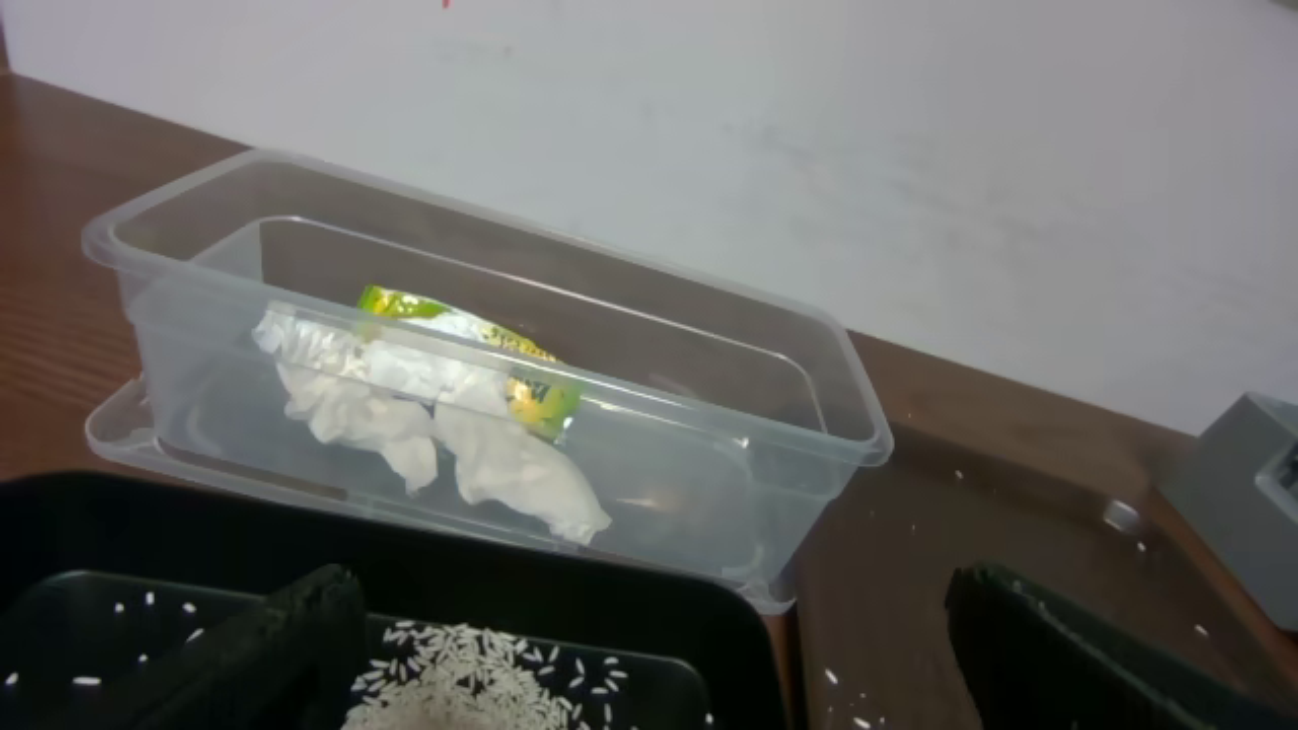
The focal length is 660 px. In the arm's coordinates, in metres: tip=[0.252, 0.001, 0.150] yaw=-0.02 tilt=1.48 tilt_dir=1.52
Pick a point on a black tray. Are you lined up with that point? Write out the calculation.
Black tray: pixel (110, 538)
Where the gripper would land if lowered straight down: below the picture
Gap right in the picture ≈ -0.151 m
Gap up in the picture ≈ 0.100 m
Picture right, in the arm's axes = (cos(yaw), sin(yaw)) = (cos(-0.02), sin(-0.02)) = (1.000, -0.020)
Picture up, in the arm's axes = (-sin(yaw), cos(yaw)) = (0.020, 1.000)
Move = gap right × picture right + gap up × picture up = -0.151 × (1.000, -0.020) + 0.100 × (0.020, 1.000) = (-0.149, 0.103) m
Goal = tip + move = (0.252, 0.001) + (-0.149, 0.103) = (0.103, 0.104) m
Length of the move = √((-0.149)² + 0.103²) = 0.181 m
Lined up (within 0.02 m)? 0.181 ≥ 0.02, so no
